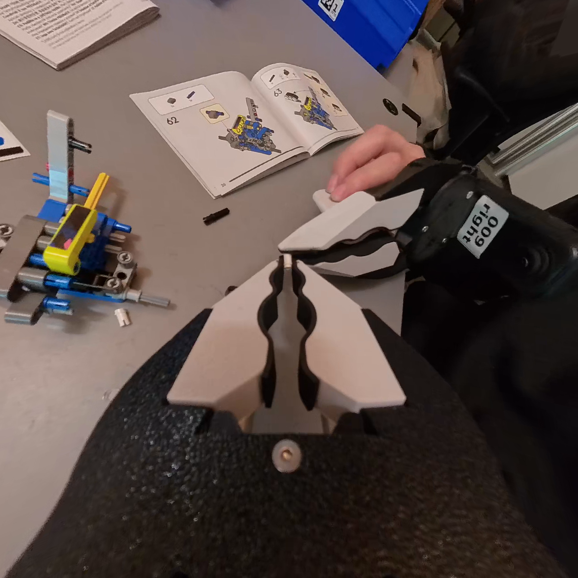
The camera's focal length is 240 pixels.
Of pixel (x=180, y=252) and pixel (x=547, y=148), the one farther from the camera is pixel (x=547, y=148).
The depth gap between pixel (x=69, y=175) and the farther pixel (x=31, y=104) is 1.0 inches.
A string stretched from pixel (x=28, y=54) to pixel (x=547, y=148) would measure 163.8 inches.
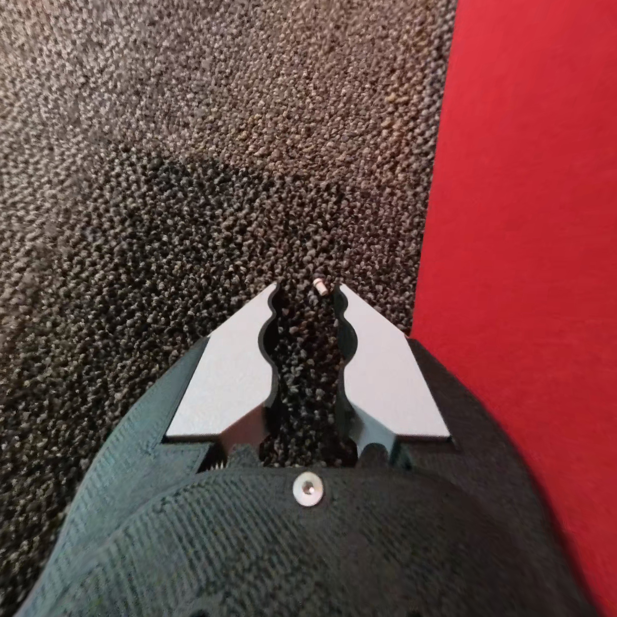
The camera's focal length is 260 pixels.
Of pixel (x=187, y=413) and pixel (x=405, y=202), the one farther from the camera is pixel (x=405, y=202).
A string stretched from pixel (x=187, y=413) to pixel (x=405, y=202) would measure 6.5 inches.
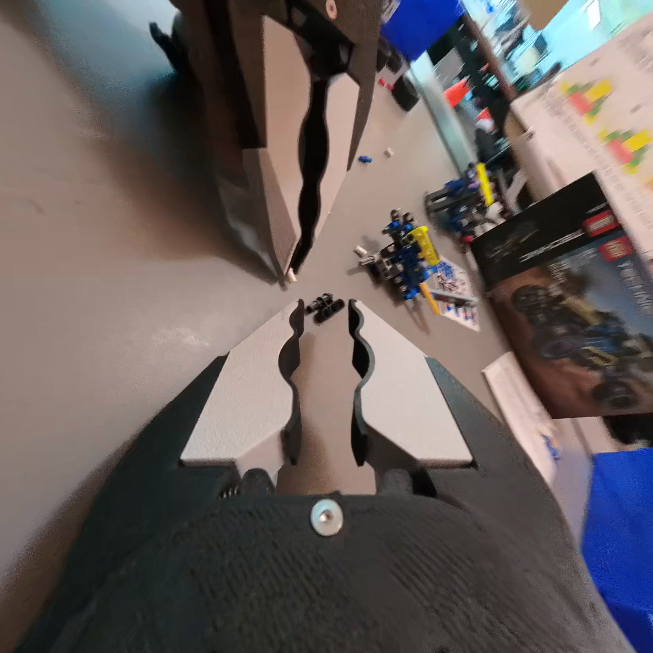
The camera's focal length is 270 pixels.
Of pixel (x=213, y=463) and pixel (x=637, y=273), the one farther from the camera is pixel (x=637, y=273).
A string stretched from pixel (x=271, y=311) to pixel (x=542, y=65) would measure 230.2 inches.
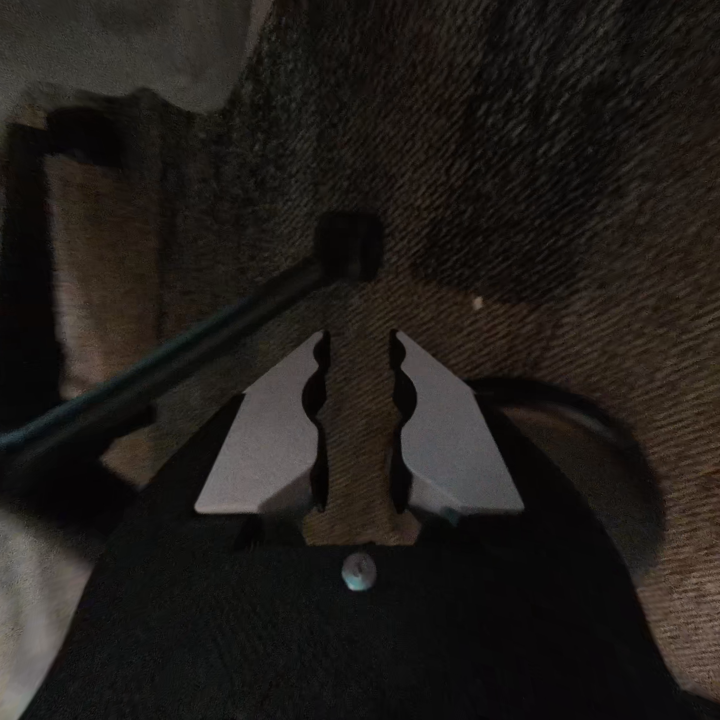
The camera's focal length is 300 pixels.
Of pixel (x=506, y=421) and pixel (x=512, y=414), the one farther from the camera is pixel (x=512, y=414).
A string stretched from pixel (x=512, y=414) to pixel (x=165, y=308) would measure 18.4 inches.
